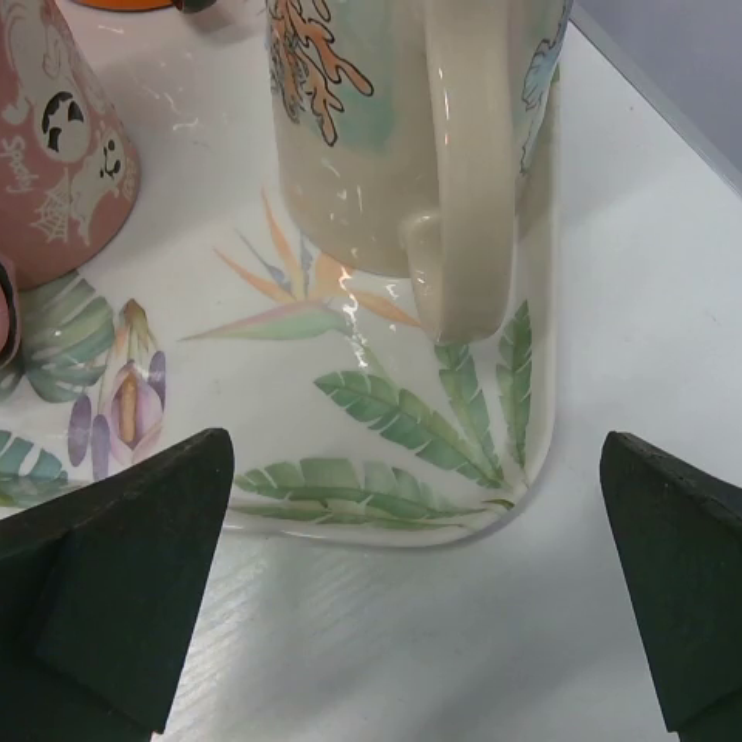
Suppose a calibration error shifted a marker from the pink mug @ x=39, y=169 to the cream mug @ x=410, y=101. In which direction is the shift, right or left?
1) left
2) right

2

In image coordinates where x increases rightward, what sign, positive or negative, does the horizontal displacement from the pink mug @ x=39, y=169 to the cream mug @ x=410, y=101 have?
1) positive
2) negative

1

